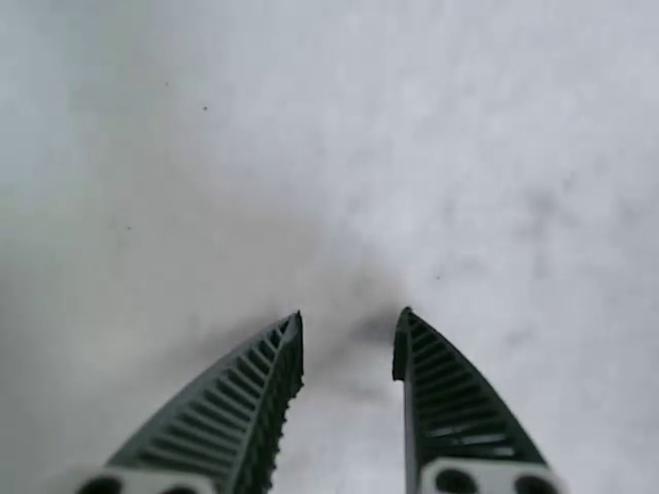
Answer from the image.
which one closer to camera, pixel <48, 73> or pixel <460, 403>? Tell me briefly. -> Pixel <460, 403> sits closer.
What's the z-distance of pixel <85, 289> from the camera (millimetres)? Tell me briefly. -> That's 135 mm.
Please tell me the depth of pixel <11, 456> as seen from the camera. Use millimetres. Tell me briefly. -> 139 mm.
